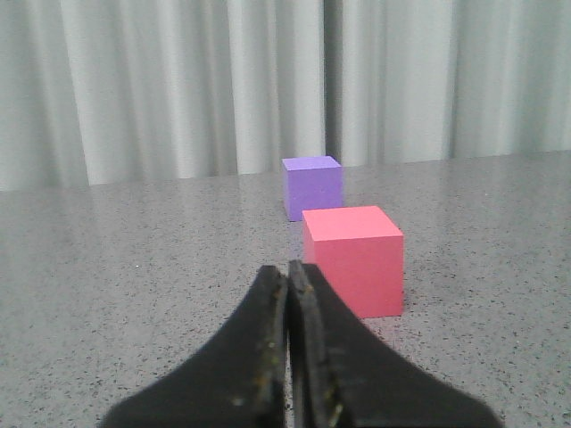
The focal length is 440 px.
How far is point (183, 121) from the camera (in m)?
0.678
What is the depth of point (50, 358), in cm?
27.8
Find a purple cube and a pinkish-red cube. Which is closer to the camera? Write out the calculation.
Purple cube: at (312, 185), depth ≈ 48.3 cm
Pinkish-red cube: at (353, 259), depth ≈ 28.9 cm
Depths: 28.9 < 48.3
Closer: pinkish-red cube
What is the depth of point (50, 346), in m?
0.290
